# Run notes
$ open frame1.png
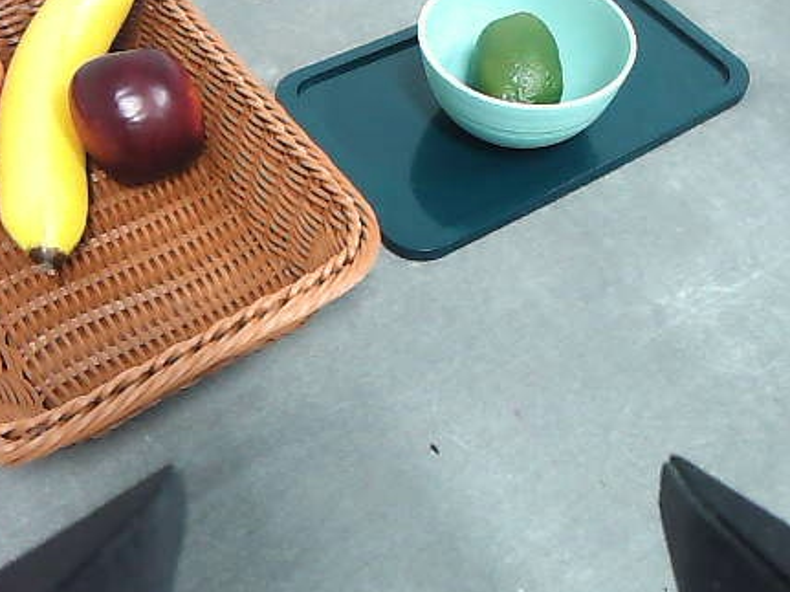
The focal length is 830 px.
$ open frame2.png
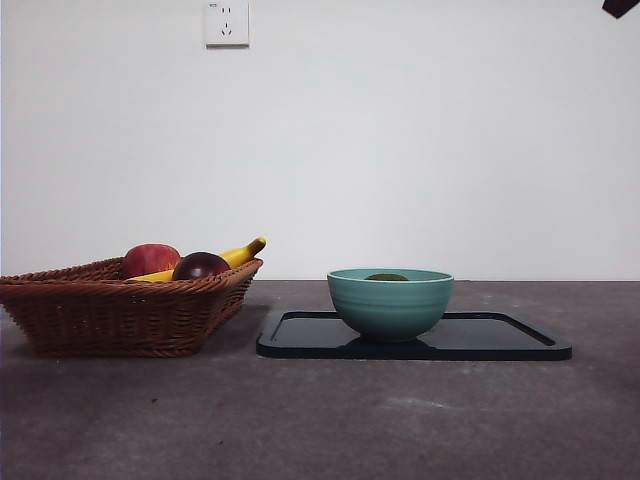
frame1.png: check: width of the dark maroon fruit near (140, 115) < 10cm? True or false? True
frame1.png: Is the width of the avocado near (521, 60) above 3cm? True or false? True
